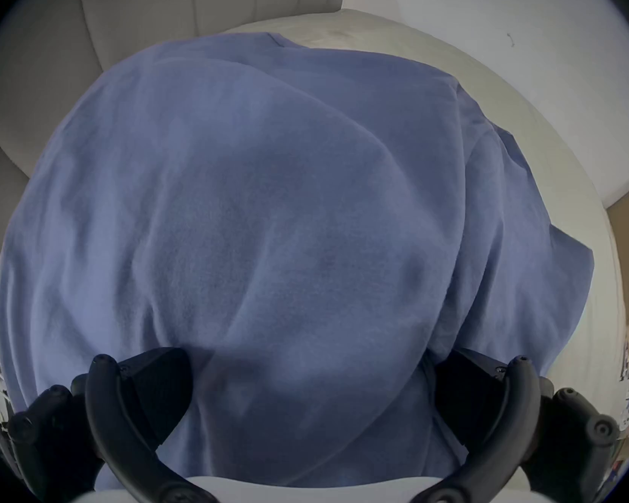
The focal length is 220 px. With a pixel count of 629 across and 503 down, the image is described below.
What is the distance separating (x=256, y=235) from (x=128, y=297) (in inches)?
3.37

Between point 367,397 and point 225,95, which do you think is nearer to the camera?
point 367,397

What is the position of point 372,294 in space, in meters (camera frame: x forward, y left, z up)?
(0.083, -0.023, -0.017)

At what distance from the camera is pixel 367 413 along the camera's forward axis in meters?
0.068

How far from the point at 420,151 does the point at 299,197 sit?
0.067 meters

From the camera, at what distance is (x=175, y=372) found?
66 millimetres

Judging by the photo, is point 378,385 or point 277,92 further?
point 277,92

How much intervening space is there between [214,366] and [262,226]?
65mm

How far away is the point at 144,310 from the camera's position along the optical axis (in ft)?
0.265

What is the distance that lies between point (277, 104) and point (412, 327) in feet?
0.420

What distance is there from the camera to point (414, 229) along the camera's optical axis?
3.11 inches

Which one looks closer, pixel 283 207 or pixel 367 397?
pixel 367 397

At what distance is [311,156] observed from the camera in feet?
0.289

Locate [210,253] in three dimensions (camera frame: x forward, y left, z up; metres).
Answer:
(0.084, 0.044, -0.001)

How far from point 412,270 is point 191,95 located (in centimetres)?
16.6

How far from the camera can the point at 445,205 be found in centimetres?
8.6

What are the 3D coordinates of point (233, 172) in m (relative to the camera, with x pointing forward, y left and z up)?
(0.090, 0.038, 0.036)

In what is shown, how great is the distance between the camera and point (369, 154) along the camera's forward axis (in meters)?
0.087

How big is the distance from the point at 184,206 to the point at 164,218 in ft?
0.042

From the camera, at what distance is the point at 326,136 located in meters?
0.088

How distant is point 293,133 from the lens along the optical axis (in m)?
0.092
